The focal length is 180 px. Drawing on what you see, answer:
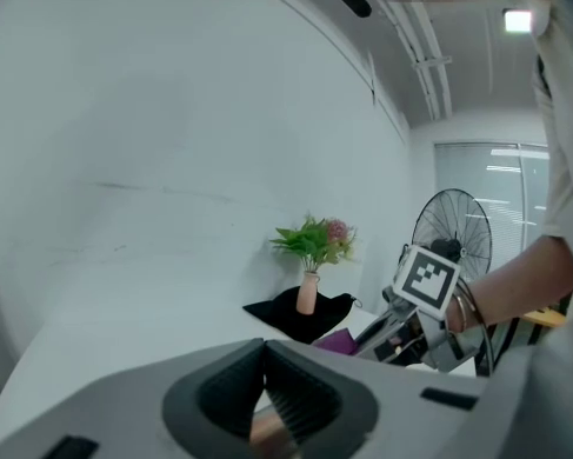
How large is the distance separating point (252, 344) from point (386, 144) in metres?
1.664

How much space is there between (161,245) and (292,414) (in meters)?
0.408

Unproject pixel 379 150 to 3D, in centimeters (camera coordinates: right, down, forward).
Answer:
(67.0, -58.0, 118.7)

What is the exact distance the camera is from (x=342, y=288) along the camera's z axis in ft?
3.040

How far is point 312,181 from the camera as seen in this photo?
2.243 feet

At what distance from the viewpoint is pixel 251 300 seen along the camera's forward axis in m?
0.522

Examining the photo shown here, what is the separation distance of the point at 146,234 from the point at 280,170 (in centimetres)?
43.1

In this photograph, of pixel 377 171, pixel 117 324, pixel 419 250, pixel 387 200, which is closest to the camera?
pixel 419 250

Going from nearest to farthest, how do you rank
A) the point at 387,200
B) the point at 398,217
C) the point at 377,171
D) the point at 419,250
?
the point at 419,250
the point at 377,171
the point at 387,200
the point at 398,217

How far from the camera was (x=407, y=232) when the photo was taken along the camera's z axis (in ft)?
6.425

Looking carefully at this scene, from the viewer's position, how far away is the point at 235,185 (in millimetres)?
469

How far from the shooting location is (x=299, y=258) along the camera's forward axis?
66.1cm

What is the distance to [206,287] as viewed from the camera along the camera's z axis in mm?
421

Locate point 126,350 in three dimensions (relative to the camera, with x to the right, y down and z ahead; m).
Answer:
(-0.287, 0.211, 0.199)

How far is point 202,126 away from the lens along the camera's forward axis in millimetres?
395

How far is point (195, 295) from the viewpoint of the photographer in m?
0.401

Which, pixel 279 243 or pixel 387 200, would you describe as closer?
pixel 279 243

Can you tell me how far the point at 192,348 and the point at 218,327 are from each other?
3.81 inches

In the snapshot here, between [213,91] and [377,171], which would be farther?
[377,171]

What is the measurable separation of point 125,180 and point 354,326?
69.4 centimetres

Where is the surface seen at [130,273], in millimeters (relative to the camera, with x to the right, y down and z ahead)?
(-341, 88, 295)

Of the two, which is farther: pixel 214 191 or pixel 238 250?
pixel 238 250

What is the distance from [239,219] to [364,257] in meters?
0.888
